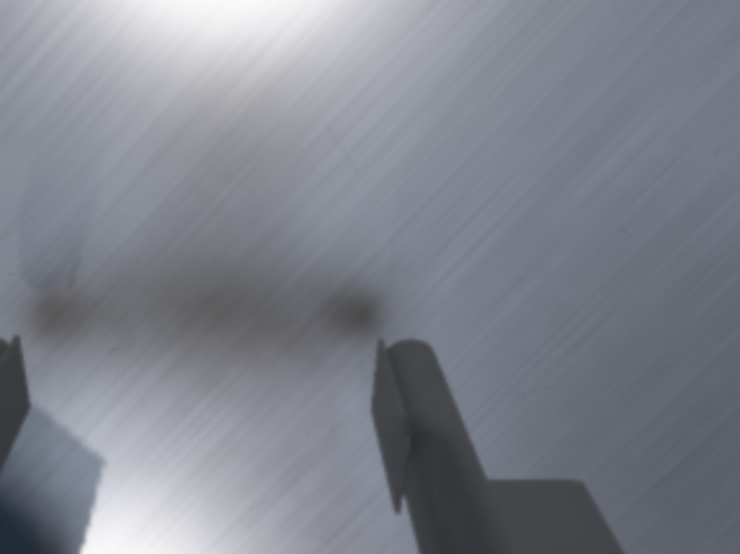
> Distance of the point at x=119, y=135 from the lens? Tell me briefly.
Around 13.7 centimetres.
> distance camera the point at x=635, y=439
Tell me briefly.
That's 17.6 centimetres.
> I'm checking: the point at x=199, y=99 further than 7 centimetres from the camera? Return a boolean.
True
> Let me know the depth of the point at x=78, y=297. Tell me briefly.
14.3 centimetres.
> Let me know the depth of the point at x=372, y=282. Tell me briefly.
Somewhere near 15.5 centimetres.
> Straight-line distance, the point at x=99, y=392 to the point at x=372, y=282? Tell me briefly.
Around 6.7 centimetres, point to point.
